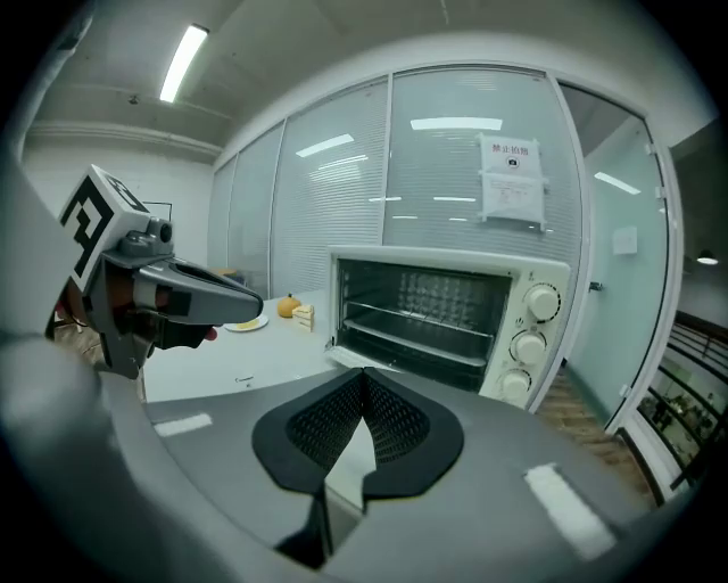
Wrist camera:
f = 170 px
Need depth of the point at (299, 145) from the camera.
1: 1.150m 2: 0.332m 3: 2.138m 4: 0.618m
1
Determine the distance from the point at (444, 347) to the point at (254, 323).
1: 0.257m 2: 0.118m 3: 1.231m 4: 0.563m
4
Please give distance of the point at (282, 202) from the point at (504, 306).
1: 1.600m 2: 2.592m
1
Could you check which is nearer to the camera, the point at (444, 347) or the point at (341, 296)?
1: the point at (444, 347) 2: the point at (341, 296)
1
How far into the scene is the point at (504, 306), counting from the camera?
1: 0.207m 2: 0.411m
1
How far from the camera would you say the point at (282, 202) is?
1: 0.748m 2: 1.297m
2
Straight-line distance, the point at (341, 296) to the point at (299, 145)?
1: 1.514m 2: 2.167m
1
